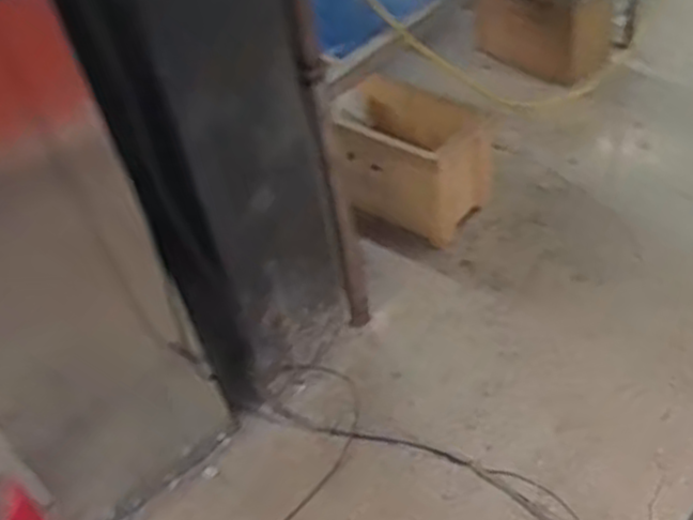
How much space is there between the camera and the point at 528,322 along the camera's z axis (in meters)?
1.898

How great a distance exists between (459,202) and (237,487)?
93.0cm

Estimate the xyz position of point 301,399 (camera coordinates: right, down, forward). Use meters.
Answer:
(-0.091, 0.301, 1.801)

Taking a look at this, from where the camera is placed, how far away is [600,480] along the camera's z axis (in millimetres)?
1565

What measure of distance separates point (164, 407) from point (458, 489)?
61.0 cm

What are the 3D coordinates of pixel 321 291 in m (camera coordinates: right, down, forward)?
(-0.045, 0.073, 1.814)

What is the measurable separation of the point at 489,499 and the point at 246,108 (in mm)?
840

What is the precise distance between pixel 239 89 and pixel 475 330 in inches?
30.94

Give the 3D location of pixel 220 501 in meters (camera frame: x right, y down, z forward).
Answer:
(-0.240, 0.475, 1.657)

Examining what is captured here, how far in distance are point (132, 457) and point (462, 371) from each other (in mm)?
717

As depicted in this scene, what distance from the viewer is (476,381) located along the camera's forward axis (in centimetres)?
180.6

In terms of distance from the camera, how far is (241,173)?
5.043ft

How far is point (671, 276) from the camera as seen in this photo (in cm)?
199.5

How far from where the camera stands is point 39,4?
1.265 metres

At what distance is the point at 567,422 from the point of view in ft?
5.530

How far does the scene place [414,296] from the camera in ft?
6.455

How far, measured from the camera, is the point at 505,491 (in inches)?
62.79
